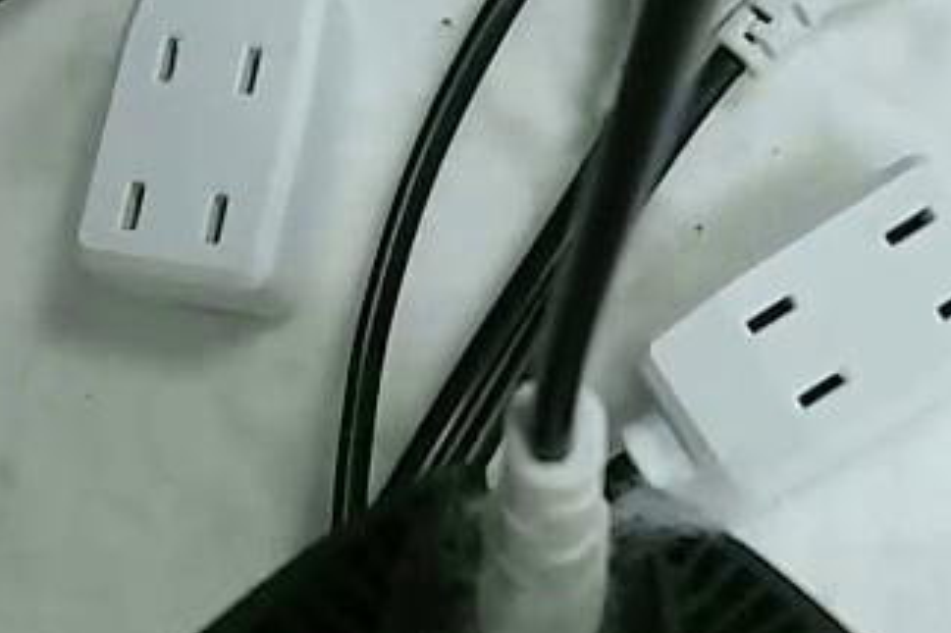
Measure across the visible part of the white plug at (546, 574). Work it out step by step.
Real size: about 1.2 cm
Opposite edges: (477, 568), (609, 581)
Apparent size = sqrt((609 - 477)^2 + (581 - 568)^2) = 133 px
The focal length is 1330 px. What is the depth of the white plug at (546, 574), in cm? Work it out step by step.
Depth = focal length * real size / apparent size = 1330 * 1.2 / 133 = 12.0 cm
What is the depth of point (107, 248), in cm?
18.1
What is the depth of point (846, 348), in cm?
17.2
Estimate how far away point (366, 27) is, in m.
0.208
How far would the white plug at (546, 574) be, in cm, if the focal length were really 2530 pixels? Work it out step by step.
Depth = focal length * real size / apparent size = 2530 * 1.2 / 133 = 22.8 cm
